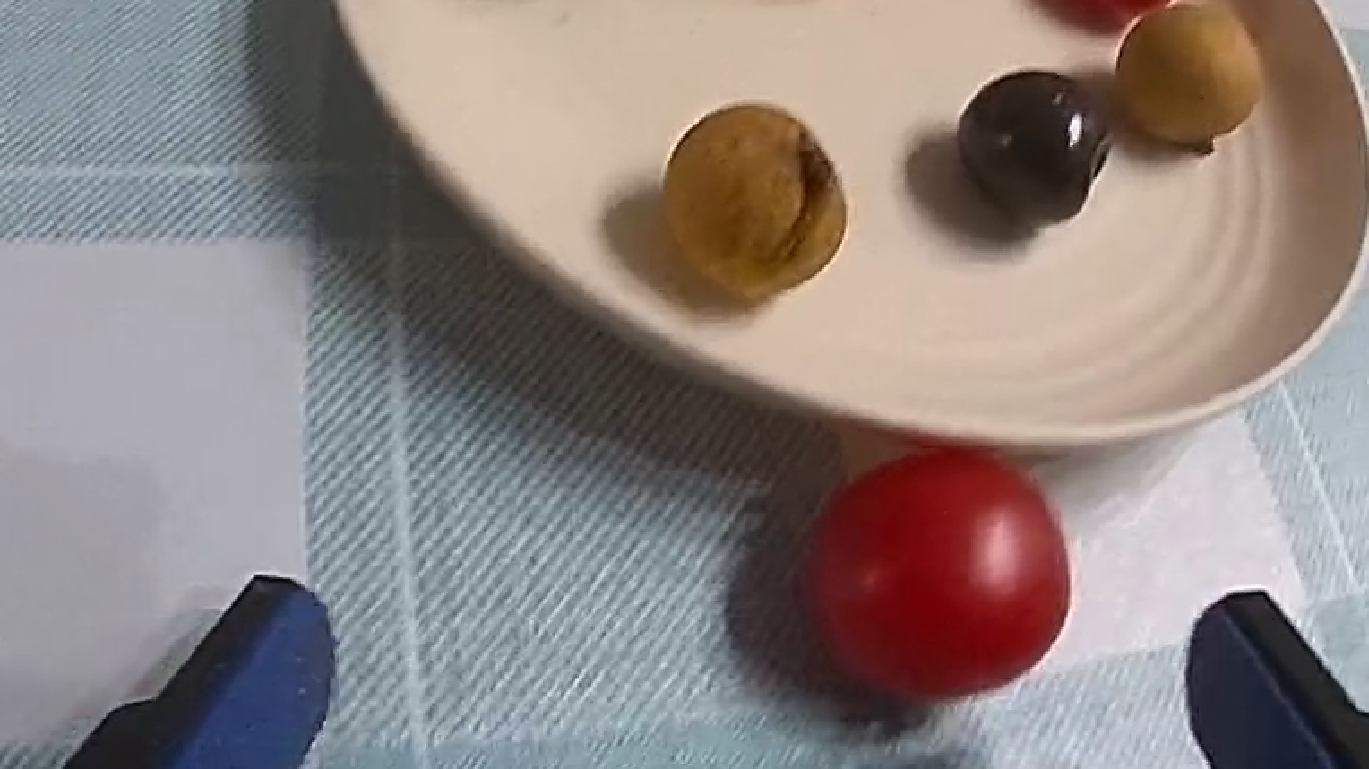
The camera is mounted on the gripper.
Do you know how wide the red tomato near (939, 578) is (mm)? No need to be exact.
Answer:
Roughly 34 millimetres.
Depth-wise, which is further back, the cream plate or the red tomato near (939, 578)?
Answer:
That would be the cream plate.
